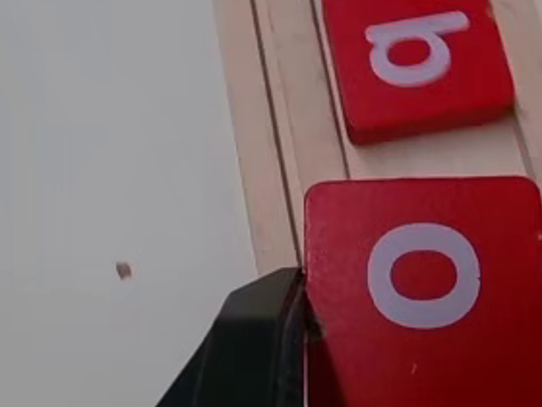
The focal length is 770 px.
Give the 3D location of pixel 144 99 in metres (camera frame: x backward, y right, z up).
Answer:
(-0.166, -0.026, 0.022)

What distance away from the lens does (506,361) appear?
0.300 feet

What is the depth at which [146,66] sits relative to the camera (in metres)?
0.17

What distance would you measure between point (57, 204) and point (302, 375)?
0.286 ft

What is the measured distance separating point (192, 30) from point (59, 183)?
43mm

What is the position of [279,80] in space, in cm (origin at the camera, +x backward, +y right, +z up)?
(-15.9, 0.2, 2.5)

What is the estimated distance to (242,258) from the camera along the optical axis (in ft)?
0.51

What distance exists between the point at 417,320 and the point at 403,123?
2.02 inches

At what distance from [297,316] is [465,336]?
0.02 meters

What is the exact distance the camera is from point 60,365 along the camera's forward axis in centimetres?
15.4

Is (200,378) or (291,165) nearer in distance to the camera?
(200,378)

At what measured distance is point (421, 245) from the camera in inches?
3.81

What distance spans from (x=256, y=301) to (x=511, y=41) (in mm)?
98

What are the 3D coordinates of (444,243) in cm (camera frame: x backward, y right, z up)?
(-9.6, 2.2, -0.5)

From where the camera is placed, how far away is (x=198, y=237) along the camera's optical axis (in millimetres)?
157

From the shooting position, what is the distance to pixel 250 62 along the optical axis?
161 mm

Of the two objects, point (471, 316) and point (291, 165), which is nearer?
point (471, 316)

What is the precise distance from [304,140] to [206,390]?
89 mm

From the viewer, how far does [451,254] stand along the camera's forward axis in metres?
0.10

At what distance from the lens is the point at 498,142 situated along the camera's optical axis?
14.7cm
